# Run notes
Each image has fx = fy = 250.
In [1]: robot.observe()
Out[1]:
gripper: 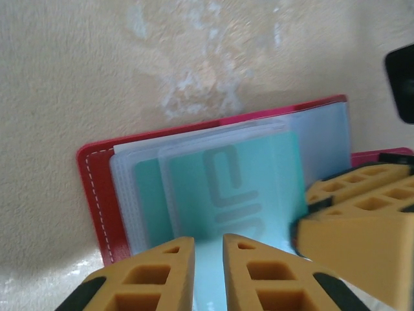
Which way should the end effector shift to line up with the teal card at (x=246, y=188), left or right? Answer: right
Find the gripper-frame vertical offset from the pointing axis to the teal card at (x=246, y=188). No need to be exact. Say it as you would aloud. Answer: up by fifteen millimetres
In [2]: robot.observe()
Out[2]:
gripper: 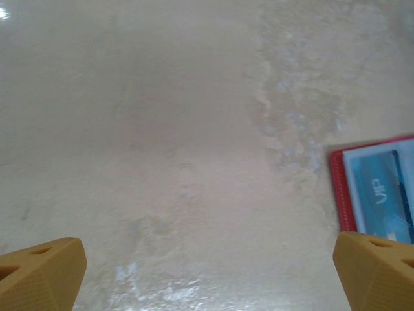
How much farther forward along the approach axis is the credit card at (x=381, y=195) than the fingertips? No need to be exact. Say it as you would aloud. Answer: one hundred fourteen millimetres
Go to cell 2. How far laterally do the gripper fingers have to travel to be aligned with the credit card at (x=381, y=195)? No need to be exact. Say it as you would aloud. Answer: right by one hundred fifty-five millimetres
